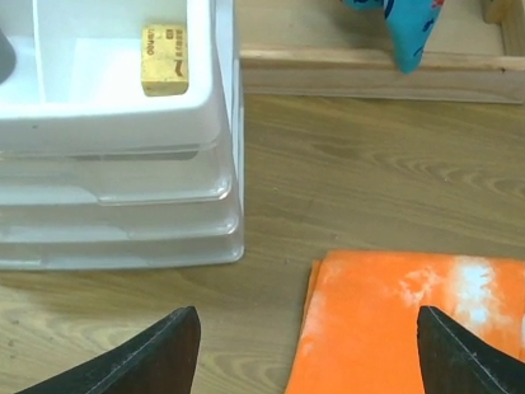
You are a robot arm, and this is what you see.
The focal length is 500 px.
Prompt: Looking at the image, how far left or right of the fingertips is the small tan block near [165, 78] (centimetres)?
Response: 6.6 centimetres left

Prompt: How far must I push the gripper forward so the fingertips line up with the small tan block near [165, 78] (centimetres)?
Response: 12.6 centimetres

